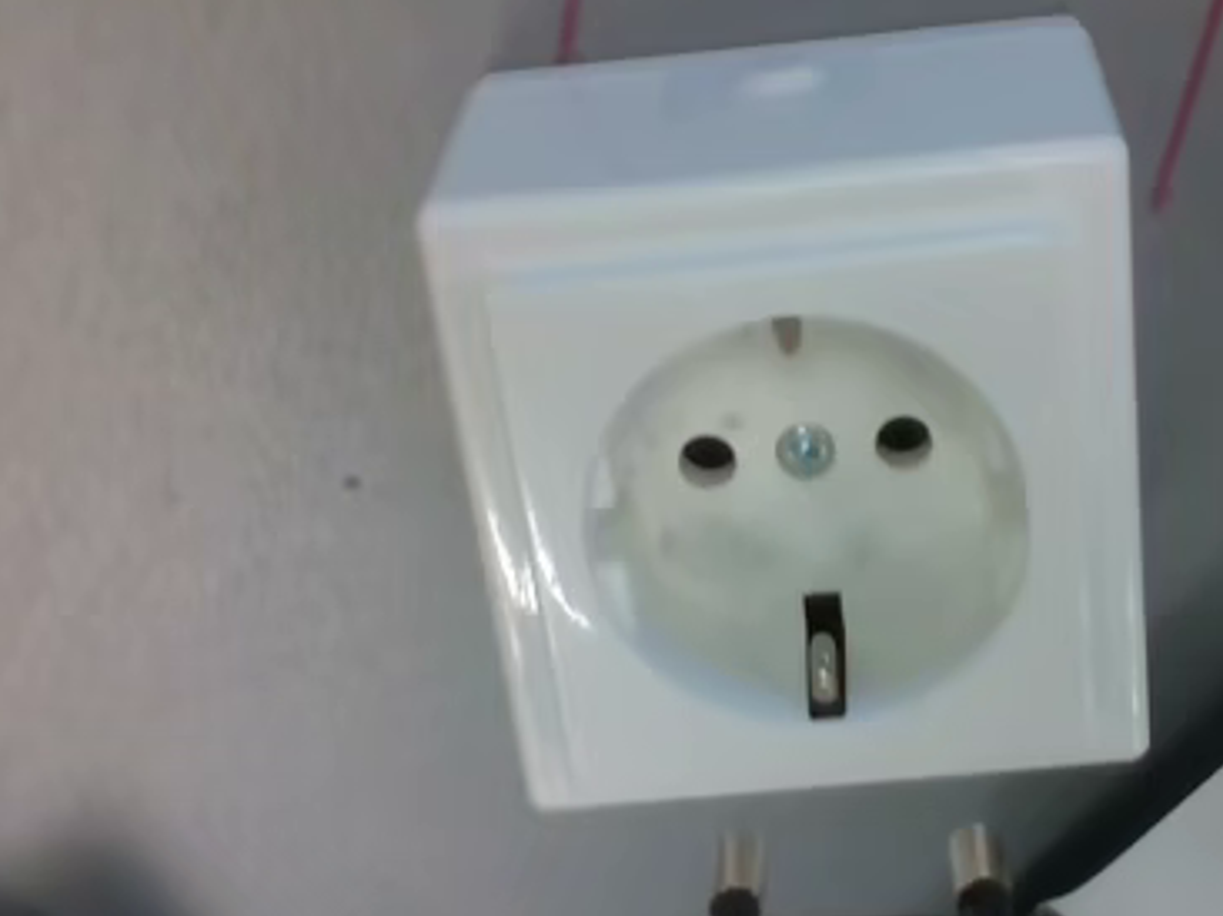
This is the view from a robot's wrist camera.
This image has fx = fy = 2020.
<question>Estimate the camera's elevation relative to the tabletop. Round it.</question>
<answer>22 centimeters</answer>
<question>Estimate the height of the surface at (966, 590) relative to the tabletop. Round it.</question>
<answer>4 centimeters</answer>
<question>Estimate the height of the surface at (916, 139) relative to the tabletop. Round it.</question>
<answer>4 centimeters</answer>
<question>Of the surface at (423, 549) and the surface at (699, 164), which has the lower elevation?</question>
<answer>The surface at (423, 549)</answer>
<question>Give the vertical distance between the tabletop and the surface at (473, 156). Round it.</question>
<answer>3 centimeters</answer>
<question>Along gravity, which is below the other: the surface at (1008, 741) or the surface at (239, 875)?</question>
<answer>The surface at (239, 875)</answer>
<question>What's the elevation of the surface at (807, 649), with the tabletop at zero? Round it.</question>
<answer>4 centimeters</answer>
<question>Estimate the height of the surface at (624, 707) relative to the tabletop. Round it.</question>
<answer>5 centimeters</answer>
